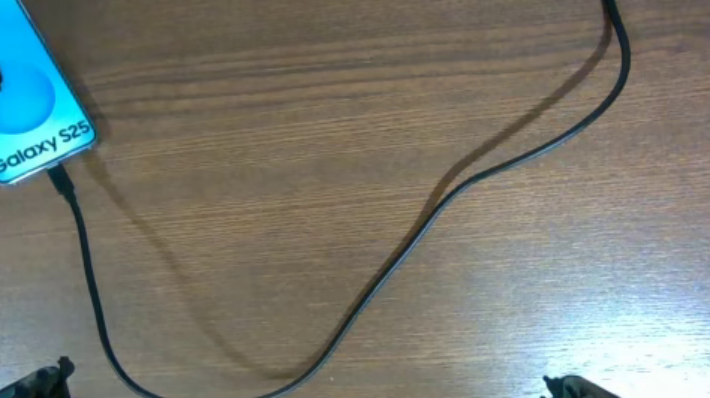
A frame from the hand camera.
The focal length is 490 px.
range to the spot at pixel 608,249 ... 31.7cm
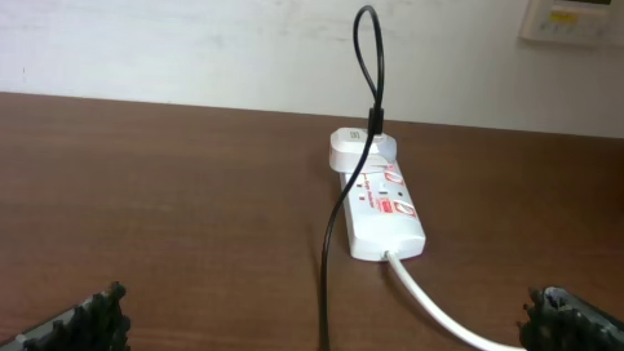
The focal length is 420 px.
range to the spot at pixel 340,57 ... 58.3cm
